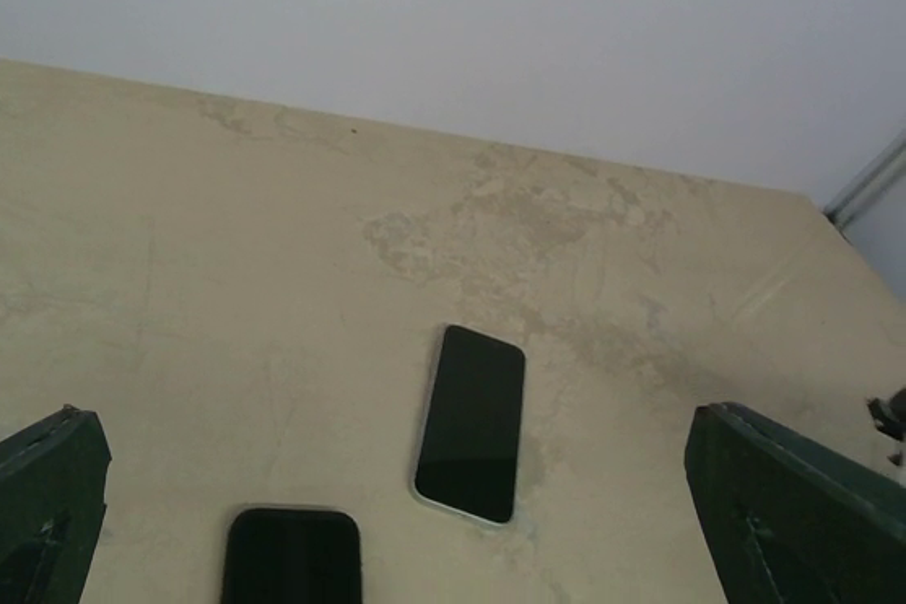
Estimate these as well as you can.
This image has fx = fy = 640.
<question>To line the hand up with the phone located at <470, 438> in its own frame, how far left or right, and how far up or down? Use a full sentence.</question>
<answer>The alignment correction needed for the phone located at <470, 438> in the tool frame is 0.054 metres to the right and 0.255 metres down.</answer>
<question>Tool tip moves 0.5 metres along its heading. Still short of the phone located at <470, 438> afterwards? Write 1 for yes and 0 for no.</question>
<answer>0</answer>
